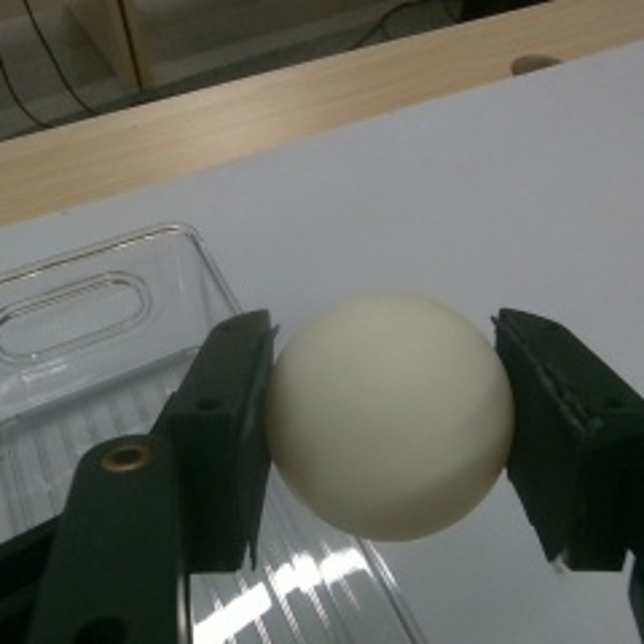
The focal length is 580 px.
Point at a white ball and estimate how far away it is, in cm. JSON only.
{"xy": [387, 425], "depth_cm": 7.9}
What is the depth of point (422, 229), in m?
0.307
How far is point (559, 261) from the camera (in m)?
0.299
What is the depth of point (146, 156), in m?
0.356
